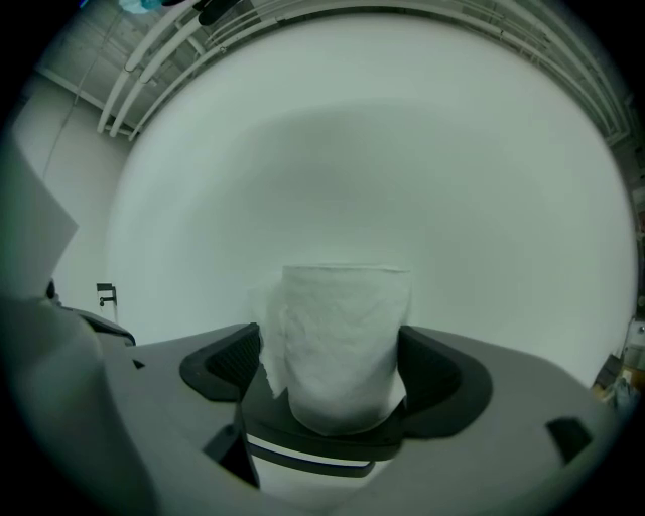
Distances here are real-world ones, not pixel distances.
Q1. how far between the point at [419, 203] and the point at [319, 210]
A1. 3.8 inches

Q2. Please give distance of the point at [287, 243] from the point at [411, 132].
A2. 7.4 inches

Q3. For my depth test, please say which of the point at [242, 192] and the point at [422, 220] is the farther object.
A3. The point at [242, 192]

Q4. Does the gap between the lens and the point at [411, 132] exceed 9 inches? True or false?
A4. False

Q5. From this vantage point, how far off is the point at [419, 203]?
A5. 5.0 inches

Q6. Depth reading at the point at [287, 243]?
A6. 6.1 inches

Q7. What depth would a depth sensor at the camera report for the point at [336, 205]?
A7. 5.7 inches

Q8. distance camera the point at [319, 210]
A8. 5.9 inches

